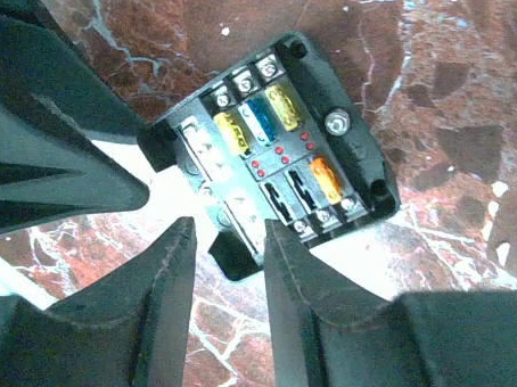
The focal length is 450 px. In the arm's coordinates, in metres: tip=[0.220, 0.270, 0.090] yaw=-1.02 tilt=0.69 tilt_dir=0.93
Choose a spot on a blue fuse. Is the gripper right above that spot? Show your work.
Blue fuse: at (255, 112)
Spot straight below the gripper: (254, 184)
Offset right in the image ≈ 0.001 m
Offset up in the image ≈ 0.032 m
Image right, in the arm's axes = (cos(yaw), sin(yaw)) = (cos(-1.02), sin(-1.02)) = (0.523, -0.852)
Image up, in the arm's axes = (-sin(yaw), cos(yaw)) = (0.852, 0.523)
Move = offset right × image right + offset up × image up = 0.001 × (0.523, -0.852) + 0.032 × (0.852, 0.523) = (0.028, 0.016) m
Target = tip + move = (0.220, 0.270) + (0.028, 0.016) = (0.248, 0.286) m
Length of the move = √(0.028² + 0.016²) = 0.032 m
Lined up (within 0.02 m)? 0.032 ≥ 0.02, so no
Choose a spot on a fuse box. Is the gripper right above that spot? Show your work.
Fuse box: at (270, 140)
Spot straight below the gripper: (254, 184)
Offset right in the image ≈ 0.008 m
Offset up in the image ≈ 0.020 m
Image right, in the arm's axes = (cos(yaw), sin(yaw)) = (cos(-1.02), sin(-1.02)) = (0.523, -0.852)
Image up, in the arm's axes = (-sin(yaw), cos(yaw)) = (0.852, 0.523)
Move = offset right × image right + offset up × image up = 0.008 × (0.523, -0.852) + 0.020 × (0.852, 0.523) = (0.021, 0.004) m
Target = tip + move = (0.220, 0.270) + (0.021, 0.004) = (0.241, 0.274) m
Length of the move = √(0.021² + 0.004²) = 0.021 m
Lined up (within 0.02 m)? 0.021 ≥ 0.02, so no
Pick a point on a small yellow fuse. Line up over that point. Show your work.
Small yellow fuse: at (232, 133)
Spot straight below the gripper: (254, 184)
Offset right in the image ≈ -0.008 m
Offset up in the image ≈ 0.023 m
Image right, in the arm's axes = (cos(yaw), sin(yaw)) = (cos(-1.02), sin(-1.02)) = (0.523, -0.852)
Image up, in the arm's axes = (-sin(yaw), cos(yaw)) = (0.852, 0.523)
Move = offset right × image right + offset up × image up = -0.008 × (0.523, -0.852) + 0.023 × (0.852, 0.523) = (0.015, 0.019) m
Target = tip + move = (0.220, 0.270) + (0.015, 0.019) = (0.235, 0.289) m
Length of the move = √(0.015² + 0.019²) = 0.024 m
Already lined up (within 0.02 m)? 0.024 ≥ 0.02, so no
